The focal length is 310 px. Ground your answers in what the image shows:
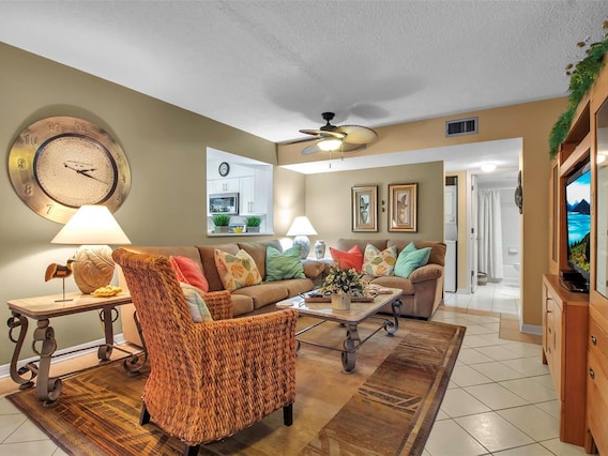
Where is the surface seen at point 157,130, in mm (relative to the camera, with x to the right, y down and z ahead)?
(-1583, -1064, 3462)

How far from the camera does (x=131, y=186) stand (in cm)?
320

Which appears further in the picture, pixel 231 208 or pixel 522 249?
pixel 231 208

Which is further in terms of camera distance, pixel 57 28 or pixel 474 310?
pixel 474 310

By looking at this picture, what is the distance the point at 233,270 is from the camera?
350 centimetres

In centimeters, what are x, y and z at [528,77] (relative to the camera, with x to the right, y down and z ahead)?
(208, -139, 285)

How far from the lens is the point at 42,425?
5.98ft

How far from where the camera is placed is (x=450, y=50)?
2.43 meters

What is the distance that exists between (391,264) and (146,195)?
3.15 meters

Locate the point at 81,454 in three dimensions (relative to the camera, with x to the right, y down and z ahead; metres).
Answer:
(-1.09, 1.11, 1.58)

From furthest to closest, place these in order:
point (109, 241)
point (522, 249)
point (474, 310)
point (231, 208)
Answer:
point (231, 208) > point (474, 310) > point (522, 249) > point (109, 241)

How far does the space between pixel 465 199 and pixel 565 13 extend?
3.62 metres

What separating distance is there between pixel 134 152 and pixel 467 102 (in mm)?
3588

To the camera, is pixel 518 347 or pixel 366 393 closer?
pixel 366 393

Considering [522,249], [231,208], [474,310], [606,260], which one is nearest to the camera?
[606,260]

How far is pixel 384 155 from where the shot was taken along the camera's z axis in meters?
4.36

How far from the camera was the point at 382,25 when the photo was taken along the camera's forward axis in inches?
84.5

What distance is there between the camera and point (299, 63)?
2.67 meters

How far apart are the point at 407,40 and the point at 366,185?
10.4ft

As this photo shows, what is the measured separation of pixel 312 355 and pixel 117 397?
147cm

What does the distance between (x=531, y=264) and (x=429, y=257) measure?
3.82 ft

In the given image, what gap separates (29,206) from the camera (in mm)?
2551

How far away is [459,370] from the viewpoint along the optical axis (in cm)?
245
